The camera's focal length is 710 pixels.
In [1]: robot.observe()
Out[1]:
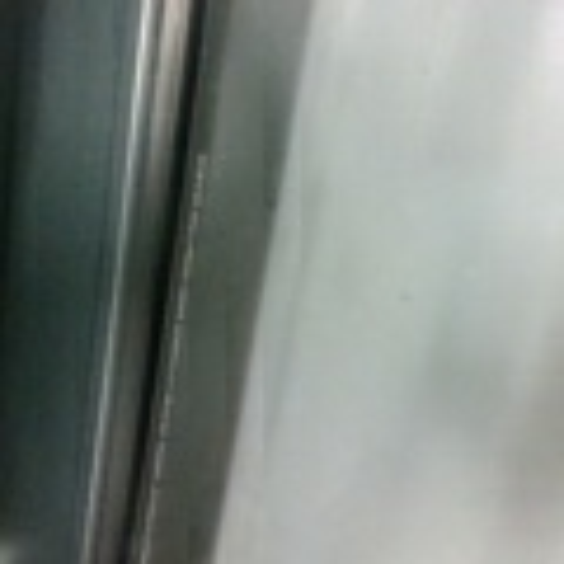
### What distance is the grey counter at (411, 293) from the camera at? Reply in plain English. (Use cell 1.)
It's about 198 mm away.

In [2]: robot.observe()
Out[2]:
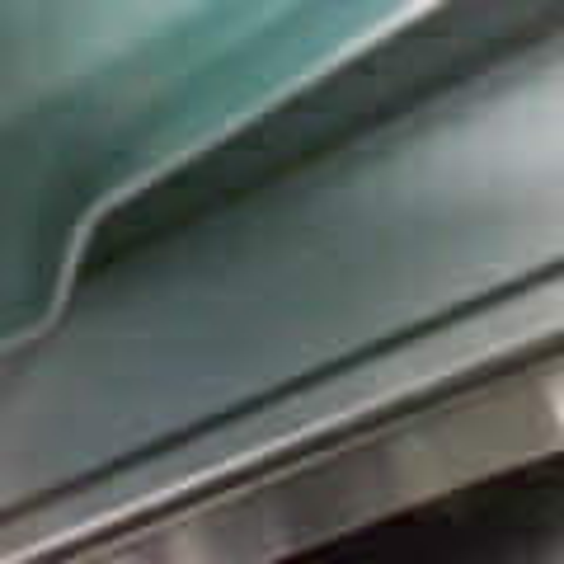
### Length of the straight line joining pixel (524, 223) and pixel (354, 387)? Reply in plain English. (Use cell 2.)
Estimated: 34 mm.

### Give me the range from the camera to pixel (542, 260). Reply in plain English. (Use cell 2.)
Around 101 mm.

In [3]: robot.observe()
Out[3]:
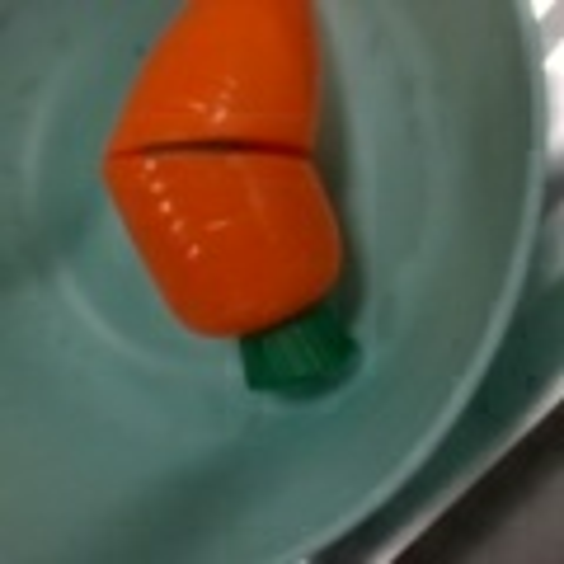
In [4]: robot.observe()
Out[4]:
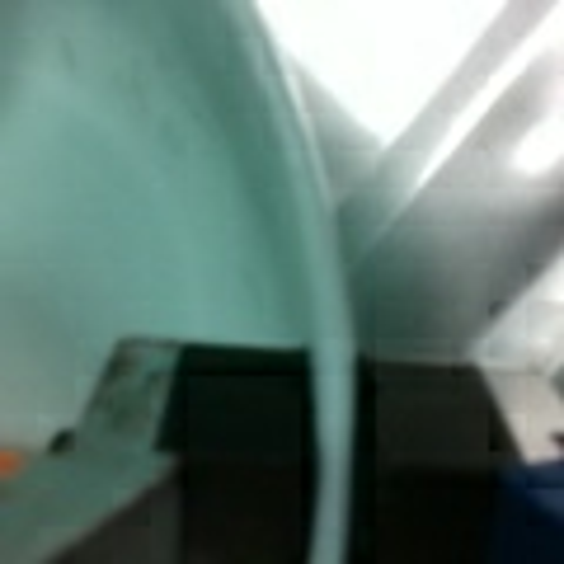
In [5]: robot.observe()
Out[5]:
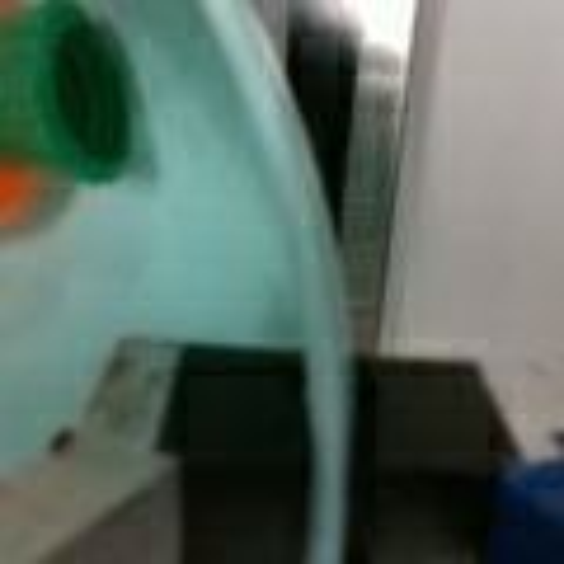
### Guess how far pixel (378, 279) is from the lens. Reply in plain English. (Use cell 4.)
It's about 90 mm away.

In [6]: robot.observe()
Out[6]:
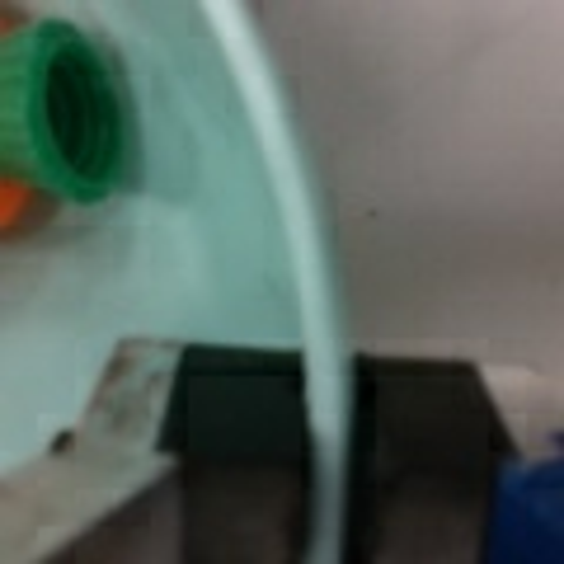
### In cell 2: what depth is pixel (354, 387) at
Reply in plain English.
It's 105 mm away.

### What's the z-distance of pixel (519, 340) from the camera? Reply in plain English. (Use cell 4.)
I'd say 88 mm.

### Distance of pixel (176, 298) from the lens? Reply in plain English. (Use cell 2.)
Estimated at 124 mm.

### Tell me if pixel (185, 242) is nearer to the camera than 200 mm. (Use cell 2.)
Yes.

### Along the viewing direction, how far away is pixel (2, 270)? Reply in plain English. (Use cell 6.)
Depth: 113 mm.

